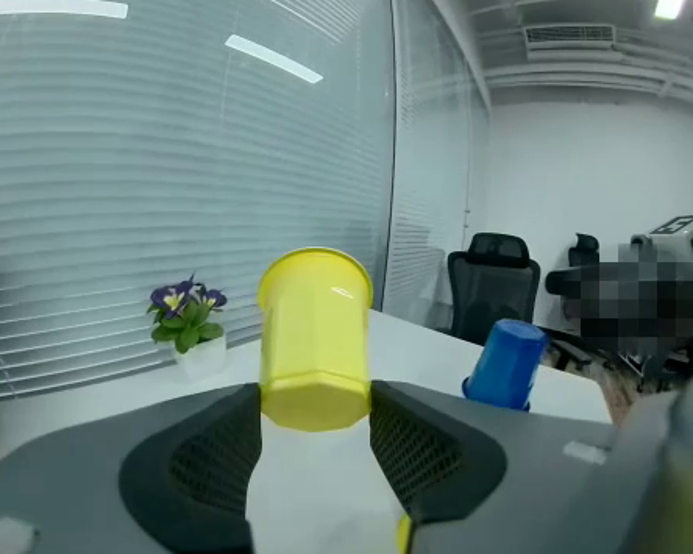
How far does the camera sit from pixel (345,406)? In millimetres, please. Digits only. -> 95
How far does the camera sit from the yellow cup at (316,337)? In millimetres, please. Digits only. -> 99
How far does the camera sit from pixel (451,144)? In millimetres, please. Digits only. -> 1132
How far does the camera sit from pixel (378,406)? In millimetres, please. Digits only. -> 93
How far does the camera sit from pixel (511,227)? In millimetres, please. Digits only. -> 2171
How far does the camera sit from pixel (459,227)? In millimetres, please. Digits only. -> 1440
